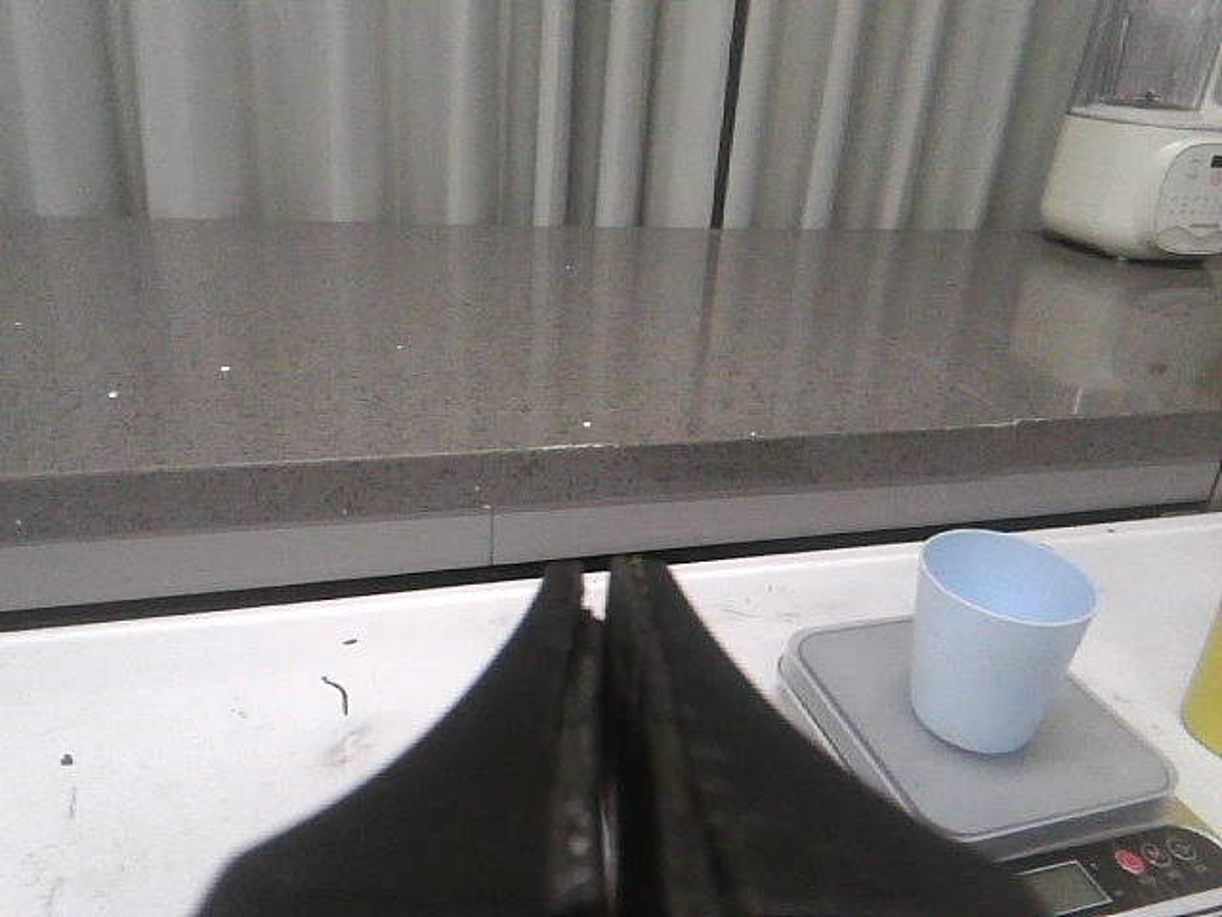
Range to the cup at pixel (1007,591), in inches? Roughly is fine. approx. 18 in
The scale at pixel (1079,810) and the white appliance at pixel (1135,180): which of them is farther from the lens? the white appliance
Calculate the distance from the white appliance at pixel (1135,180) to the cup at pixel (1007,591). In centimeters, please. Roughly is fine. approx. 91 cm
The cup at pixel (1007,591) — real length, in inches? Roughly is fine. approx. 4 in
